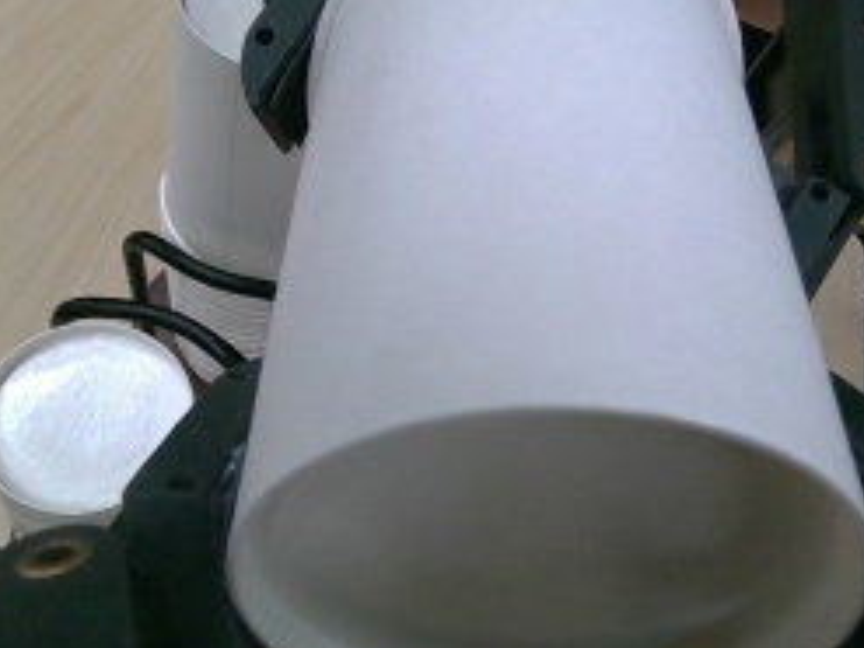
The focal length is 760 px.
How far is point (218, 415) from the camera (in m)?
0.083
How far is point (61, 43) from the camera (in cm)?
42.4
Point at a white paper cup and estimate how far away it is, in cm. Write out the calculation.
Position in the image: (85, 397)
Edges: (7, 513), (129, 330)
Apparent size = sqrt((129 - 7)**2 + (513 - 330)**2) = 220 px
Real size ~ 5.7 cm
Distance = focal length * real size / apparent size = 760 * 5.7 / 220 = 19.7 cm
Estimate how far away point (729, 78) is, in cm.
8.5
